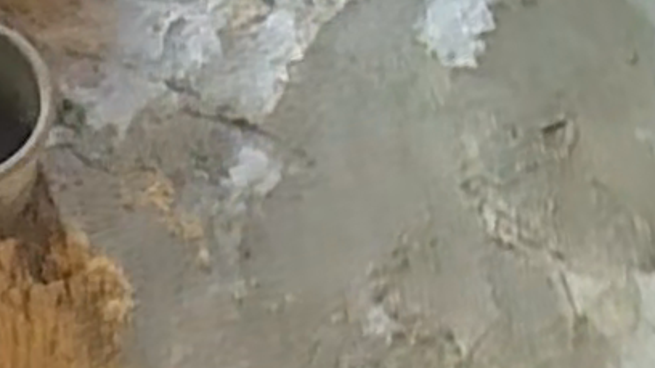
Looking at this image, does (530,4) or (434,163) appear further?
(530,4)

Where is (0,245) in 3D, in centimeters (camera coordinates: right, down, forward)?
(-35.2, 6.6, 120.3)

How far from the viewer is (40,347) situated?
3.746ft

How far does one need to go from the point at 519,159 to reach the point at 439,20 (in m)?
0.230

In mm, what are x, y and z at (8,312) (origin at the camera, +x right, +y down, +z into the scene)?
(-329, 132, 1157)

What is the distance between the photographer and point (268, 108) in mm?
1327

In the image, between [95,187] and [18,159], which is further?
[95,187]

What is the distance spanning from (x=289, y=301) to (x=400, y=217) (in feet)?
0.529

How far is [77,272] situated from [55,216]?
87 mm

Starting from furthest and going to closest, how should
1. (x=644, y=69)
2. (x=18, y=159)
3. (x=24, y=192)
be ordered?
1. (x=644, y=69)
2. (x=24, y=192)
3. (x=18, y=159)

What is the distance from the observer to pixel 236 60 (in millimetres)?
1377

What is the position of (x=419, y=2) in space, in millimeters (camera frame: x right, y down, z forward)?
(119, -235, 1449)

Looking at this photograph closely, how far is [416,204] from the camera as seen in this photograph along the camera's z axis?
4.141 ft

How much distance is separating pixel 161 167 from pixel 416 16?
0.396 metres

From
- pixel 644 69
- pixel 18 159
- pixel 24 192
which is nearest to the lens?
pixel 18 159

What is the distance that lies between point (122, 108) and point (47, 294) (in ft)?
0.853

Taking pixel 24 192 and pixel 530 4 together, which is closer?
pixel 24 192

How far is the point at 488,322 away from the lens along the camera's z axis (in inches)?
46.64

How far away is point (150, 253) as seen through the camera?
47.87 inches

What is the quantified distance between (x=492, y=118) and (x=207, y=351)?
0.446 metres

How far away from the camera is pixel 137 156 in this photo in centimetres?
127.9

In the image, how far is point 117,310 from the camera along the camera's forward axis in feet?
3.865

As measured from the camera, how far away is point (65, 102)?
4.302 feet
